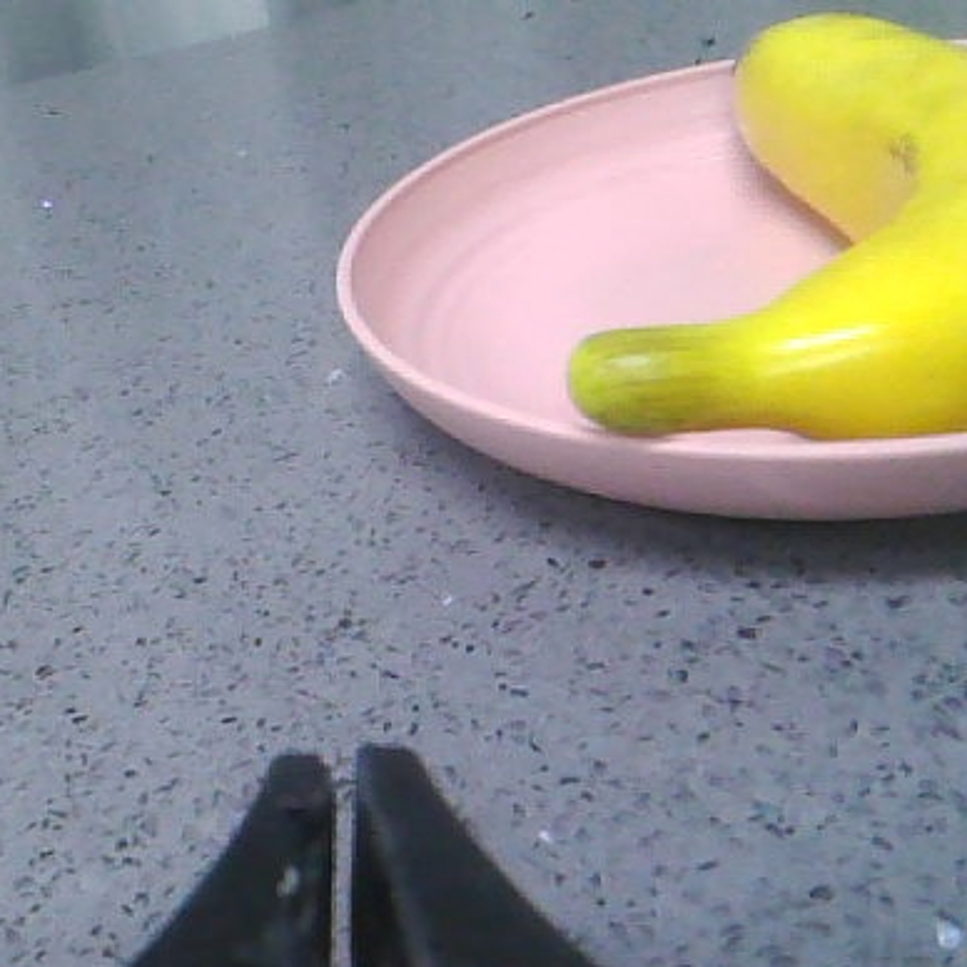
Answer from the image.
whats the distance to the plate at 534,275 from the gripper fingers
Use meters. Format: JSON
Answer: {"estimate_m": 0.227}
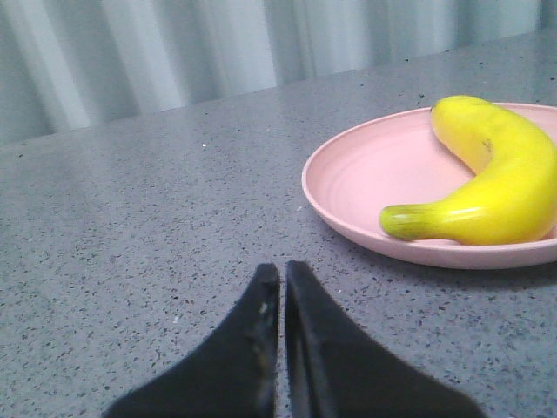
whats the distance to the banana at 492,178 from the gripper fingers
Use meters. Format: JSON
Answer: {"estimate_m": 0.149}
